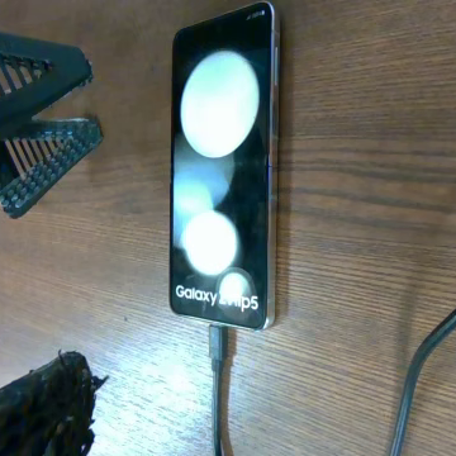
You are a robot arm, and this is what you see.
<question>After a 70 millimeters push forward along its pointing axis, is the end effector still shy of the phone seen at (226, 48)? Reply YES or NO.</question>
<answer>YES</answer>
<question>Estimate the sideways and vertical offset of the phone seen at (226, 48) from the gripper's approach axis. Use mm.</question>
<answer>left 35, then up 67</answer>
